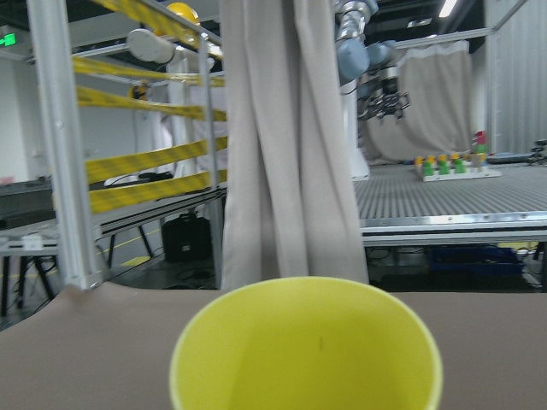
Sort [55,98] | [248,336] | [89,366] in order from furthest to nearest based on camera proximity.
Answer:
[55,98] > [89,366] > [248,336]

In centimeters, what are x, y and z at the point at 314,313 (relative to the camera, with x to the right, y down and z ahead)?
(1.6, 4.1, 15.2)

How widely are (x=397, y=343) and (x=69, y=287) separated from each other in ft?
2.63

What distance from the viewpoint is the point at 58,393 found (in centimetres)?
37.1

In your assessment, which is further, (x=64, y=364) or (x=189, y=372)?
(x=64, y=364)

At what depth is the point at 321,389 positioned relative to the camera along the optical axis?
156mm

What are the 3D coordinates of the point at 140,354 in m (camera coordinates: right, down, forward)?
(-0.143, 0.158, 0.426)

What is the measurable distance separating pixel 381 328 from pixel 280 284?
0.04 metres

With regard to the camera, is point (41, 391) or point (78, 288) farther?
point (78, 288)

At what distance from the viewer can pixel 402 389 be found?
0.13m

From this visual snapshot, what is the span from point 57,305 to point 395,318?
0.68 m

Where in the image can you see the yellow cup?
[308, 342]

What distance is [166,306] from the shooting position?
1.962 feet

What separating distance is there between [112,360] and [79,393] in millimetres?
56

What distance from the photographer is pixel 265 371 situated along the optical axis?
5.98 inches

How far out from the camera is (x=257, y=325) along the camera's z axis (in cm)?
15.1

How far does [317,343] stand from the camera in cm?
15.6

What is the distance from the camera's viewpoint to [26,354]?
1.529 feet
